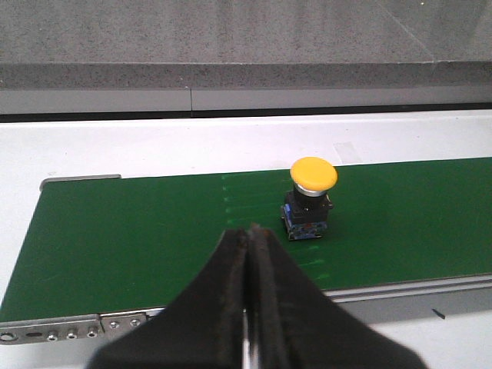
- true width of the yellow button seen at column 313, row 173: 38 mm
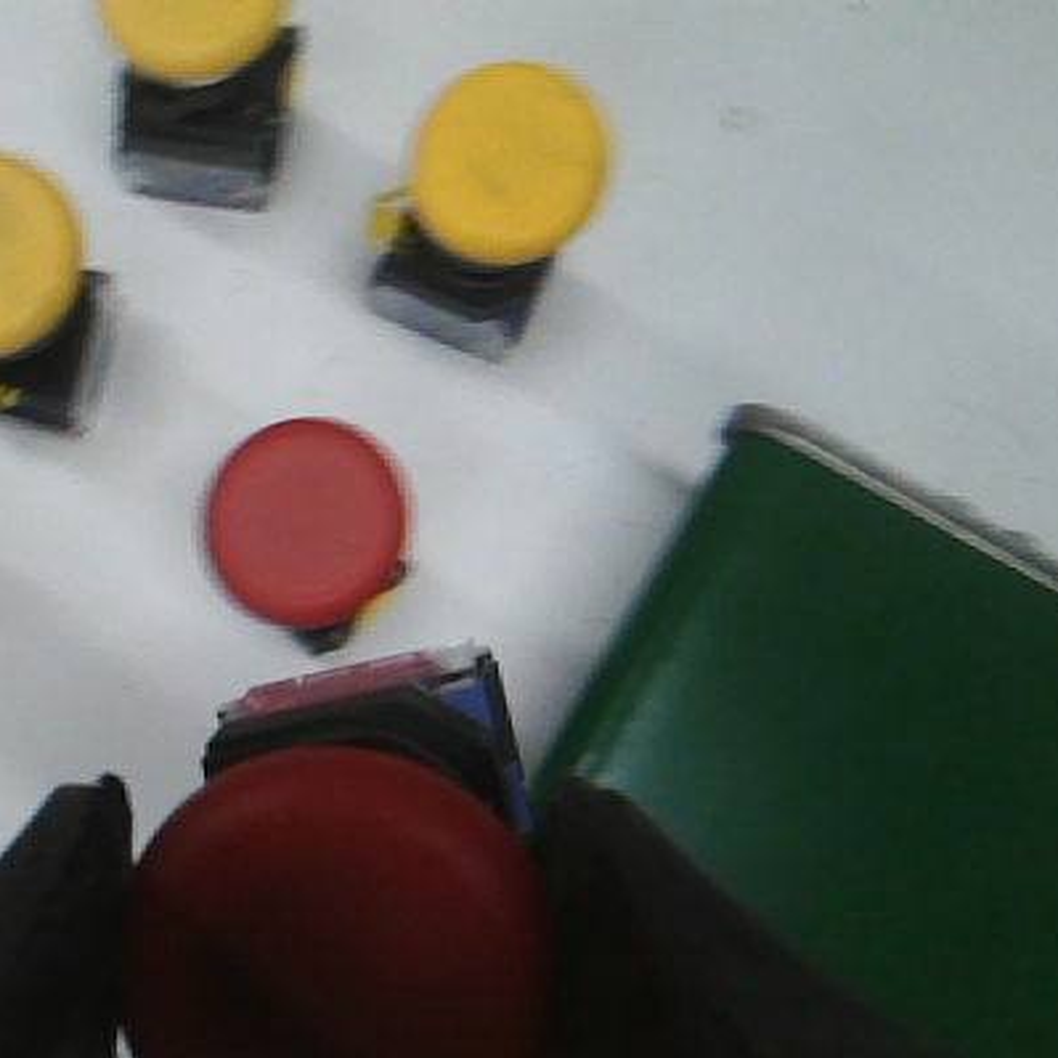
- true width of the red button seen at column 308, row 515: 36 mm
